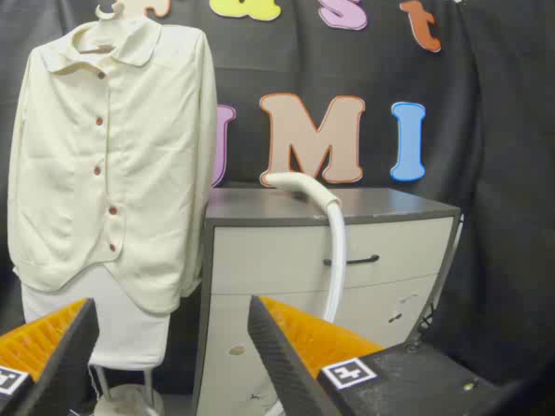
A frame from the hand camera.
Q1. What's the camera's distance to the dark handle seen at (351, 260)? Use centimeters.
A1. 54.9 cm.

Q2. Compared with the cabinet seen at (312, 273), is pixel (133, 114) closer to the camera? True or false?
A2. True.

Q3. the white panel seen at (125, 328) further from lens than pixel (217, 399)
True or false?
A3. False.

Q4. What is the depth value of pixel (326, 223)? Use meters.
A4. 0.526 m.

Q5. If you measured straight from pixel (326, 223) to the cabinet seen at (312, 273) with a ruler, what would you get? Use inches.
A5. 4.1 in.

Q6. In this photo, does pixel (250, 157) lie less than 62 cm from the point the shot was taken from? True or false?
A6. False.

